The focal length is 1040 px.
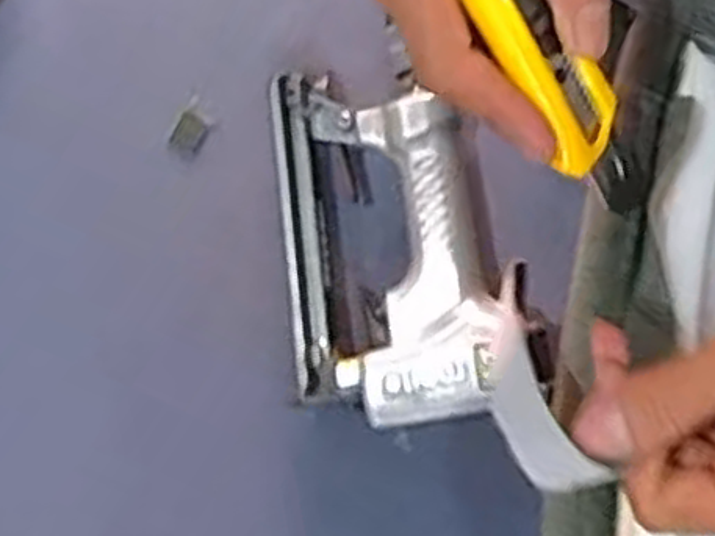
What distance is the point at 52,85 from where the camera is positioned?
0.625 meters

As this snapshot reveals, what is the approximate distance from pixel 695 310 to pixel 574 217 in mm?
206

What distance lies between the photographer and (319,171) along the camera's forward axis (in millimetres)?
583

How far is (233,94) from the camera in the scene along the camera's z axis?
0.607 metres

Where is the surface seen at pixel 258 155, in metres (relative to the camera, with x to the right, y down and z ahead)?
(-0.052, -0.066, 0.612)

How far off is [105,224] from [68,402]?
0.103 metres

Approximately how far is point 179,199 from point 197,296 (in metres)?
0.056

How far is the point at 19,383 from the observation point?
25.18 inches

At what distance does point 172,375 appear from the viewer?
0.637 meters

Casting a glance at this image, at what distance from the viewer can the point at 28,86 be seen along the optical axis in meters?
0.629

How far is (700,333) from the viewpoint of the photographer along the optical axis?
1.154ft

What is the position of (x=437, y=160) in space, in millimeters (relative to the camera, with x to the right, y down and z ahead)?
(44, -58, 553)

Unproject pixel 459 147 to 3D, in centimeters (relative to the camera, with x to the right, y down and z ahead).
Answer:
(5.6, -6.5, 55.6)

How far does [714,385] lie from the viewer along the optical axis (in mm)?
291

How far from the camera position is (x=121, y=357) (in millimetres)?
635
